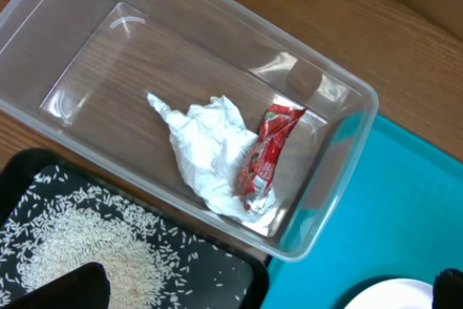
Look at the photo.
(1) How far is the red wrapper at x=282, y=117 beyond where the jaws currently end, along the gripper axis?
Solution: 30.4 cm.
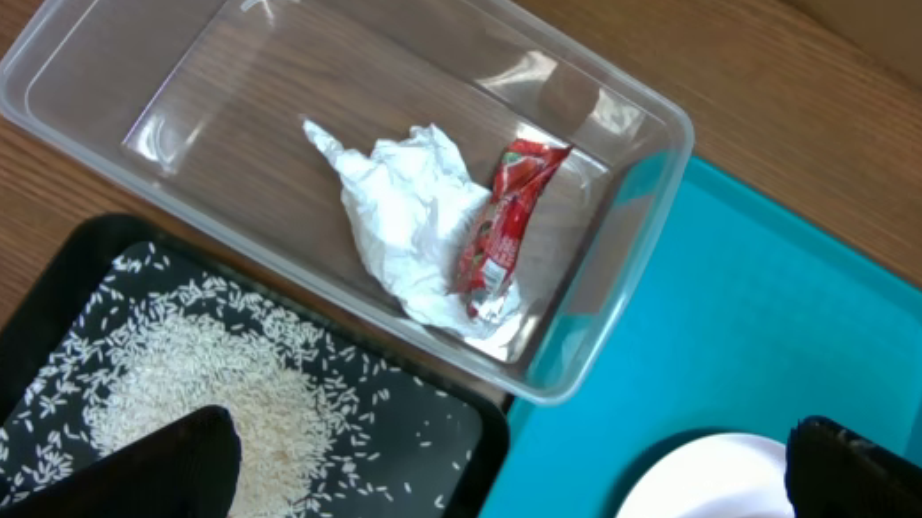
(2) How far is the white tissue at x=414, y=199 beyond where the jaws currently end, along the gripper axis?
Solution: 25.0 cm.
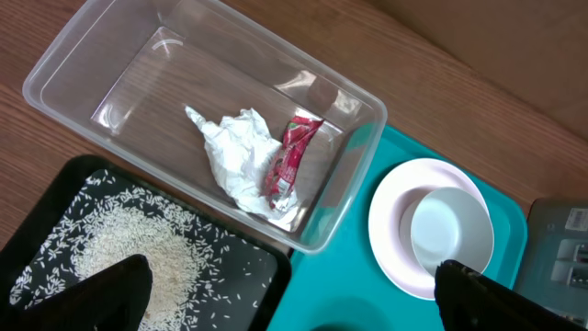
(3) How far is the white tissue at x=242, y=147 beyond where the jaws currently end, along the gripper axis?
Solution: 24.9 cm.
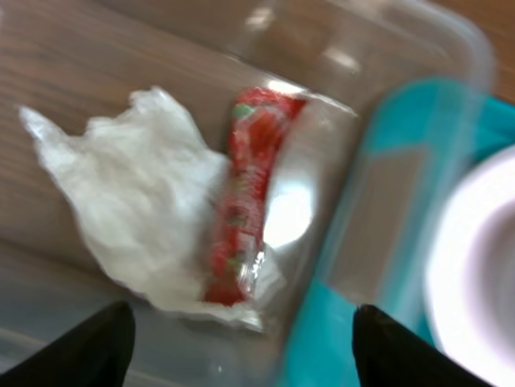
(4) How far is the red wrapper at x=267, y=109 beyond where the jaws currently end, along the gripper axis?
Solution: 14.7 cm.
